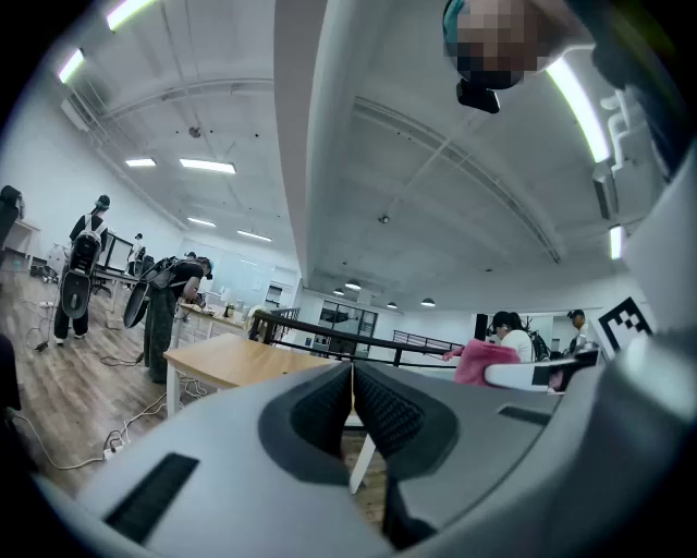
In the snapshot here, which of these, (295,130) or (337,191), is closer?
(295,130)

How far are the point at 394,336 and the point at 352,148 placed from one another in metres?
6.231

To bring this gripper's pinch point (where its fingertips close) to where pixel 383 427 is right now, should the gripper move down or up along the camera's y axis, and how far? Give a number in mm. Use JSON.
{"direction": "down", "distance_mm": 29}

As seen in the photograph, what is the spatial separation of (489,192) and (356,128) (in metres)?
2.398

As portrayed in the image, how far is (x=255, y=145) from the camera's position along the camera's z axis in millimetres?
2191

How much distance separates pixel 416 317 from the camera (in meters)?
6.556

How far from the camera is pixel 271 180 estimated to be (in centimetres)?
300.1

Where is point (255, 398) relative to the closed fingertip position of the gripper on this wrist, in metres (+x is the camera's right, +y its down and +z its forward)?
(-0.050, 0.001, -0.052)

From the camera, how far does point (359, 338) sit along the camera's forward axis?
1626 millimetres

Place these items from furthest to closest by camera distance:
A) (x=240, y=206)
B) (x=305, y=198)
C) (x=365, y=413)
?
1. (x=240, y=206)
2. (x=305, y=198)
3. (x=365, y=413)

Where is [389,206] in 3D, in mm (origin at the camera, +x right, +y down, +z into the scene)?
(865, -1508, 3211)

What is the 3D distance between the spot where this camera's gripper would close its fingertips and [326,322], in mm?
6189

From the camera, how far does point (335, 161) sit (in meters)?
2.432

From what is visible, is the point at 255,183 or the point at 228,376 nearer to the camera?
the point at 228,376

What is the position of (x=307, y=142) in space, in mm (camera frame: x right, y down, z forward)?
(-270, -914, 894)

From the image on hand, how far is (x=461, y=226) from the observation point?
312.2 centimetres

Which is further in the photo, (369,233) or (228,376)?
(369,233)

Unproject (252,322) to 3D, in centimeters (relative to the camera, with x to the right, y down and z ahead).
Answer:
(-93.1, 42.4, 143.2)

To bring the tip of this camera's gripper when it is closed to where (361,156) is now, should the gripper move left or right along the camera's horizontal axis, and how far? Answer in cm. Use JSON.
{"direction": "right", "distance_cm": 20.0}

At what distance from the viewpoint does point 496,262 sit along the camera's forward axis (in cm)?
381.0

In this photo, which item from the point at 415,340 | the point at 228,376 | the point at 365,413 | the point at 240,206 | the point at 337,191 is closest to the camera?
the point at 365,413

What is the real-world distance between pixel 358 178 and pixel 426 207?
145.7 cm

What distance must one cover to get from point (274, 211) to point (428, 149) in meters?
3.894

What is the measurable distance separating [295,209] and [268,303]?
4.585m

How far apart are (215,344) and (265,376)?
0.474 metres

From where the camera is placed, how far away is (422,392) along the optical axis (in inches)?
2.46

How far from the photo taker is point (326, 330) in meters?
1.565
